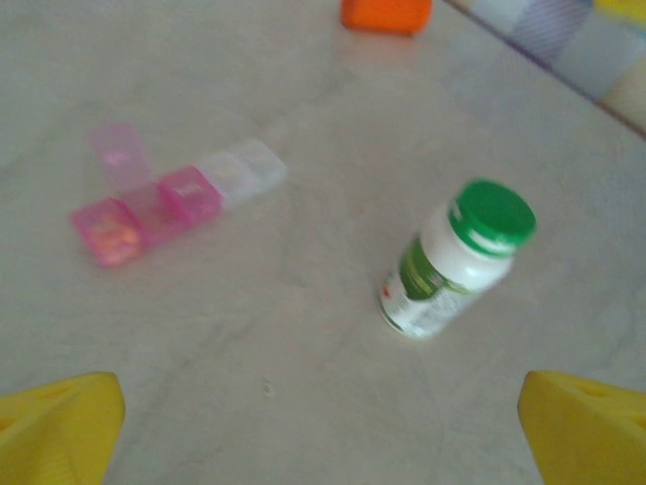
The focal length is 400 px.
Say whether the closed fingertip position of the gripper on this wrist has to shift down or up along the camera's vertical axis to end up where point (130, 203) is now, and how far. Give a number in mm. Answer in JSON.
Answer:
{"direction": "up", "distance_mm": 61}

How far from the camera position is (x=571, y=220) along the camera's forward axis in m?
0.379

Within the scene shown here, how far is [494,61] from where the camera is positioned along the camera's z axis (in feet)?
1.818

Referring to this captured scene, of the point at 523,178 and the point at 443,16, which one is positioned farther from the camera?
the point at 443,16

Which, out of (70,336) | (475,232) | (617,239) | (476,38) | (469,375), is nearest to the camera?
(475,232)

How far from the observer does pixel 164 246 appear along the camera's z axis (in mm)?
261

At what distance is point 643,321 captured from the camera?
0.322 metres

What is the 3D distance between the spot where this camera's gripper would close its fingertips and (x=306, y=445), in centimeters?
13.8

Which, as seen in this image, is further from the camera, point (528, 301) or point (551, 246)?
point (551, 246)

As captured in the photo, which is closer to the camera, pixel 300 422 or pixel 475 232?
pixel 475 232

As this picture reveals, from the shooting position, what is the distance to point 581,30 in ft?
1.895

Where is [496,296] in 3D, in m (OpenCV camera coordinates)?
(0.136, 0.040, 0.301)

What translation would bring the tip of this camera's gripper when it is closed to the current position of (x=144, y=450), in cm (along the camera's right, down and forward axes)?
(-8.5, 6.6, 9.9)

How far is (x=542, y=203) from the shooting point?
15.14 inches

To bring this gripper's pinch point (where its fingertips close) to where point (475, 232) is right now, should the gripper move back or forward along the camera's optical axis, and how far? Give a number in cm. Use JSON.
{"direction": "forward", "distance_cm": 9.4}

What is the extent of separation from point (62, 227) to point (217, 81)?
0.669 feet

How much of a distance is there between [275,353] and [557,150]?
0.408m

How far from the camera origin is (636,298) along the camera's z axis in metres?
0.336

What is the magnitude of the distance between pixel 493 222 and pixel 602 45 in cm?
57.4

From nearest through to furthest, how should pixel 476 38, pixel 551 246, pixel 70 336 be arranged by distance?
1. pixel 70 336
2. pixel 551 246
3. pixel 476 38

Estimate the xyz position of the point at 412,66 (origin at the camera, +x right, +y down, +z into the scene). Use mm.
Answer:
(117, -219, 486)

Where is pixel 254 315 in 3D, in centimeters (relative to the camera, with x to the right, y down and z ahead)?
(-3.9, 4.5, 24.7)

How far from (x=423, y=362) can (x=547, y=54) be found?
1.983 feet

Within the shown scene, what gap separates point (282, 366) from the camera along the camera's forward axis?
232 mm

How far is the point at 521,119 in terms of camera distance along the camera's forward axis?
18.61 inches

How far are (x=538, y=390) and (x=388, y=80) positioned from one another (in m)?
0.428

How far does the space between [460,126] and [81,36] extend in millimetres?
390
